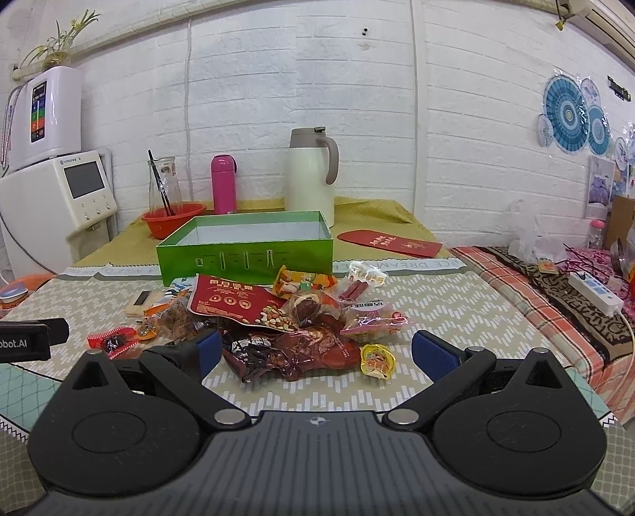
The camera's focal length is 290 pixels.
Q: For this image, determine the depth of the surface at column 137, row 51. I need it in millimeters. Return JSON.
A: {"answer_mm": 634}
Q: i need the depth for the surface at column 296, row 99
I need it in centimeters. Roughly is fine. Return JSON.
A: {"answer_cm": 74}
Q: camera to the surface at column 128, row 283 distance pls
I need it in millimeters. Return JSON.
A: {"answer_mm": 448}
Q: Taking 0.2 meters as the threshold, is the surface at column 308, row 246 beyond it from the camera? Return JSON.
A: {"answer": true}
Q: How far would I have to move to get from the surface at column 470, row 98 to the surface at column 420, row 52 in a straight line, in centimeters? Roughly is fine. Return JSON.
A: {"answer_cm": 21}
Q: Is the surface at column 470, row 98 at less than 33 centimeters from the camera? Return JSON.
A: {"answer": false}
